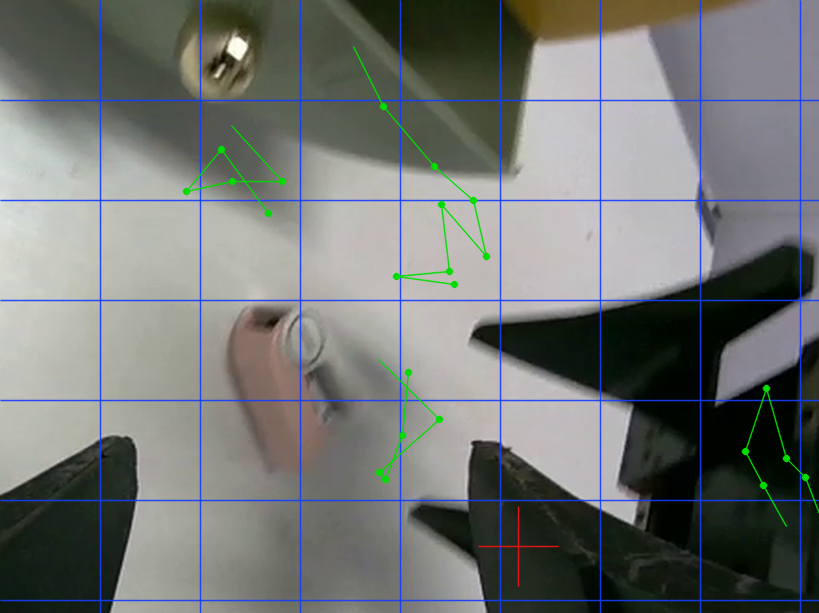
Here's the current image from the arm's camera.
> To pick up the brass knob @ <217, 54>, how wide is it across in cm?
approximately 2cm
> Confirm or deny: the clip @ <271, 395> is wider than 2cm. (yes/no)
yes
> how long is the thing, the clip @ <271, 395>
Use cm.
approximately 7cm
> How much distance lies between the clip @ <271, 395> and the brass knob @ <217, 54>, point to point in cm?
approximately 13cm
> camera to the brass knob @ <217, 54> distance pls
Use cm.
approximately 19cm
